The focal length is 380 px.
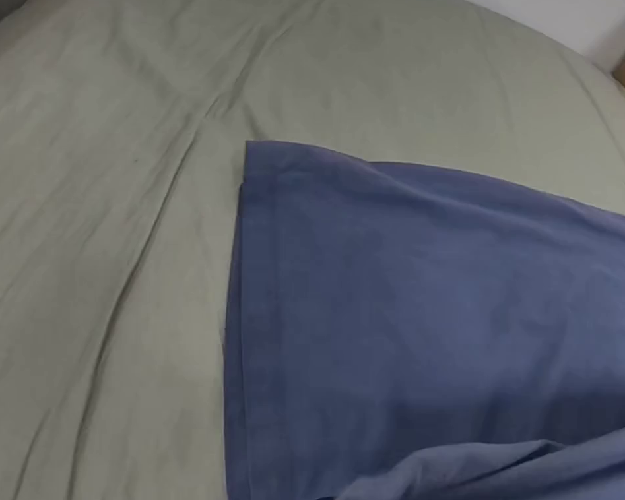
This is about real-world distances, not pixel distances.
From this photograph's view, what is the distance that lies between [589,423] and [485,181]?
20.4 centimetres

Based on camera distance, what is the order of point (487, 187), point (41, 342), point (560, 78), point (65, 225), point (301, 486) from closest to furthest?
point (301, 486)
point (41, 342)
point (65, 225)
point (487, 187)
point (560, 78)

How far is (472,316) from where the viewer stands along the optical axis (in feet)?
0.68

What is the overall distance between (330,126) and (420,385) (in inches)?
8.45

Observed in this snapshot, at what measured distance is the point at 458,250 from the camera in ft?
0.78

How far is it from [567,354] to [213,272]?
22.7cm

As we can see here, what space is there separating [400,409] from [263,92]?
0.28 metres

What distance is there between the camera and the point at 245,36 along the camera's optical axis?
1.290 ft

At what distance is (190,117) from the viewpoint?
11.33 inches

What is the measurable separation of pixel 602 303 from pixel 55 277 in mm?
381

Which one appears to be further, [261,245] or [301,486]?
[261,245]

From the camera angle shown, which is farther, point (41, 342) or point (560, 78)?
point (560, 78)

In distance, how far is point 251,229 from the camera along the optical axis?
226mm

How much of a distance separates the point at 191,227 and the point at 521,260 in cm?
22.1

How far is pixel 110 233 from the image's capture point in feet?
0.70

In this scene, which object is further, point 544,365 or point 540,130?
point 540,130

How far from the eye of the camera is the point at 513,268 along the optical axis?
23.6cm

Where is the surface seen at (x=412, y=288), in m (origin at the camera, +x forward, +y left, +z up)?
(0.216, -0.059, -0.022)

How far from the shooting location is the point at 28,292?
18.5cm

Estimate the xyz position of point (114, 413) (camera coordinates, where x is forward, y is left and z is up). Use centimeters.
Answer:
(15.4, 9.8, -7.2)

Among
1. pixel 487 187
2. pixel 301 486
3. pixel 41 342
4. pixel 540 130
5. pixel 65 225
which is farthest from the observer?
pixel 540 130

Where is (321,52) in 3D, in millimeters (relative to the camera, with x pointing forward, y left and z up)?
(387, -4, 220)

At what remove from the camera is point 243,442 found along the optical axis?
6.09 inches
